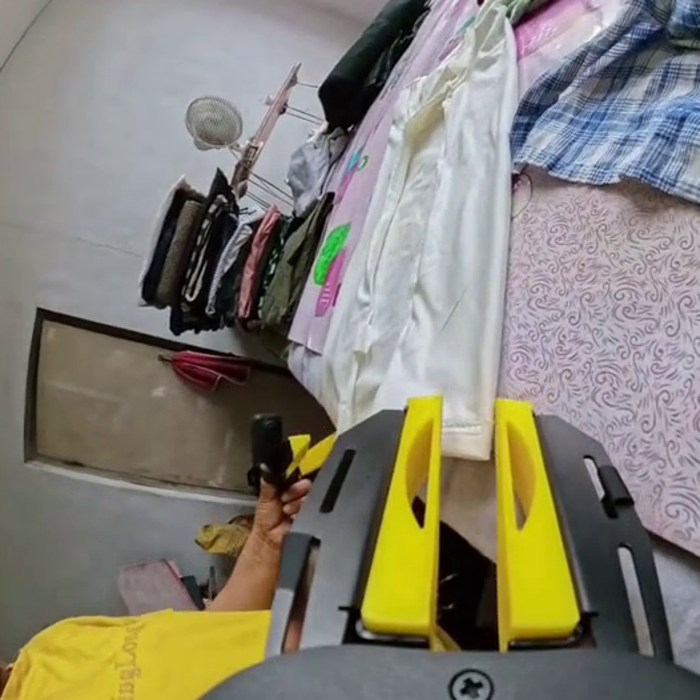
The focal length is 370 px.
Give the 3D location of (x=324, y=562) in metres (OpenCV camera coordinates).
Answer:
(-0.007, 0.041, 0.068)

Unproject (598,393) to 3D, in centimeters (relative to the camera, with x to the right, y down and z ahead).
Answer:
(12.1, 1.9, 15.6)

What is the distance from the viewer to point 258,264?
145.2 centimetres

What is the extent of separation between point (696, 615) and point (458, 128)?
0.52 m

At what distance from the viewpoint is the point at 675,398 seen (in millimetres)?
113

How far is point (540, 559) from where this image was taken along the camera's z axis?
5.7 centimetres

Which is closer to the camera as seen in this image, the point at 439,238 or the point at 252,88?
the point at 439,238

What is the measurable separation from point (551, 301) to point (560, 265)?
0.03 m

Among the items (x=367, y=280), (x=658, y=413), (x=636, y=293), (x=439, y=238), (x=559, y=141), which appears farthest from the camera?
(x=367, y=280)

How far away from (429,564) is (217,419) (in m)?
2.88

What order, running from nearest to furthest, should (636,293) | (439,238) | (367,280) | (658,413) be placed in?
(658,413)
(636,293)
(439,238)
(367,280)

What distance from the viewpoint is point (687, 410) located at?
0.11 m

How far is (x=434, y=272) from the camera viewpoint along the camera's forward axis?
1.091 feet

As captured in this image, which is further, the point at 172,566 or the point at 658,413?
the point at 172,566

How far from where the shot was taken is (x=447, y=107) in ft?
1.57

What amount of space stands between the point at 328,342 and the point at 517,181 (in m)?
0.35

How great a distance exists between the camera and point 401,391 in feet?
0.98

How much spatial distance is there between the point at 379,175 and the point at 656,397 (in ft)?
2.18

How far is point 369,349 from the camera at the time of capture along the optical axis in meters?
0.42

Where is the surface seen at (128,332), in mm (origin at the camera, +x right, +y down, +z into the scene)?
(-1536, -157, 2435)

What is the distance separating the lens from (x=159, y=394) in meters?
2.58

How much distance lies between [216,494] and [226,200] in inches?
87.26

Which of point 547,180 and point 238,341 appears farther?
point 238,341
